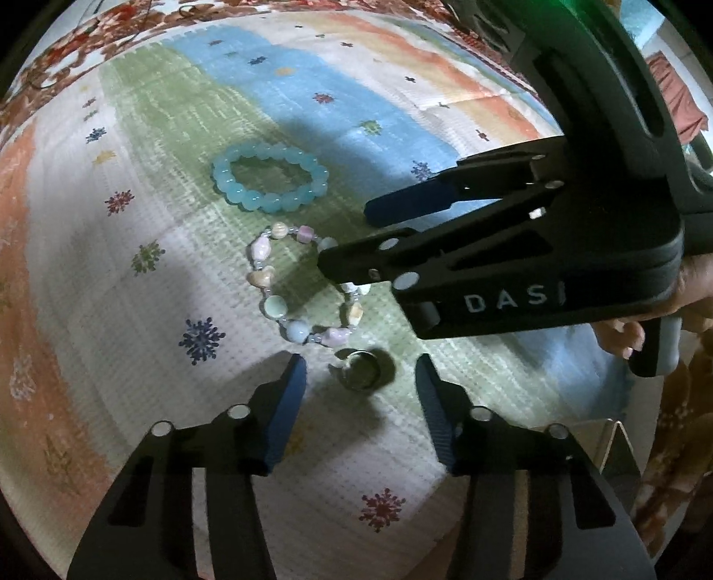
Prompt: At what distance from the camera does the point at (442, 425) appear, in centimeters? Round it. Answer in JSON.
Response: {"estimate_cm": 8}

Prompt: What's the camera's distance to the point at (392, 265), in centimeters? Round it. Answer in JSON.
Response: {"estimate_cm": 9}

Prompt: How far back from the point at (486, 171) is the point at (270, 73) along the optical axis, in centimeters? Round it. Answer in JSON.
Response: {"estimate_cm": 8}

Prompt: closest to cam between the point at (392, 515) and the point at (182, 228)? Answer in JSON.
Response: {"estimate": "point at (392, 515)"}

Prompt: In three-dimensional space, how far apart are the point at (182, 228) and the point at (486, 171), in centimeters? Round it. Answer in JSON.
Response: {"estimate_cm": 16}

Prompt: Please verify whether the lens is less than 4cm from the point at (430, 308). Answer in JSON.
Response: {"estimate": false}

